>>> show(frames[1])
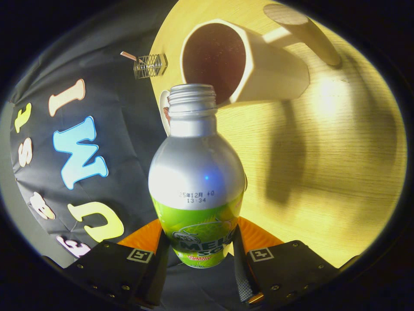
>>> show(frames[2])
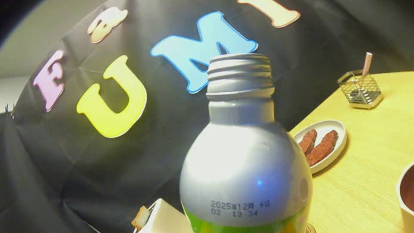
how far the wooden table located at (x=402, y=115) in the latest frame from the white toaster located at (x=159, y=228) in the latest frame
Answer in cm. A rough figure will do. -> 63
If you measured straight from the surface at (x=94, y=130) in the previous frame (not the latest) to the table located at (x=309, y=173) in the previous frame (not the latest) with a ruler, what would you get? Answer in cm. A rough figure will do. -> 77
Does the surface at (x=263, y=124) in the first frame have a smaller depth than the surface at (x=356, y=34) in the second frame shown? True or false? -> true
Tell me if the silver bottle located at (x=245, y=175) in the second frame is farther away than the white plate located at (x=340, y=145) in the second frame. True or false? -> false
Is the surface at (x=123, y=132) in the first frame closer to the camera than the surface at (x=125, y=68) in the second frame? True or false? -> true
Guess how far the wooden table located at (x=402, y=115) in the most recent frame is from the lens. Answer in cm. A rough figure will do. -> 27
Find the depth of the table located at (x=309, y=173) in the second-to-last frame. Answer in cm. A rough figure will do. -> 17
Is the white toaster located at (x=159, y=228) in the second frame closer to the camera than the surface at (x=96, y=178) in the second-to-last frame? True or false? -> true
